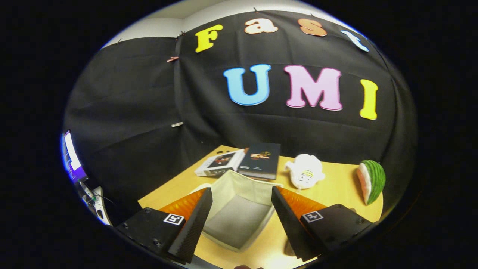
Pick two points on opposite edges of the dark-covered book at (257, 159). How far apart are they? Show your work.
True span: about 15.7 cm
Edges: (243, 157), (277, 163)
Span in pixels = sqrt((277 - 243)^2 + (163 - 157)^2) = 35 px
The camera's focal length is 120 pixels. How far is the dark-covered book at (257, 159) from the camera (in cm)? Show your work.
Depth = focal length * true span / span in pixels = 120 * 15.7 / 35 = 53.8 cm
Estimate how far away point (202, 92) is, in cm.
85.5
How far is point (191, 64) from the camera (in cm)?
79.2
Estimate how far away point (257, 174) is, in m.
0.454
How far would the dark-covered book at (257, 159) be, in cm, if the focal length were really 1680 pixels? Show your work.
Depth = focal length * true span / span in pixels = 1680 * 15.7 / 35 = 753.6 cm
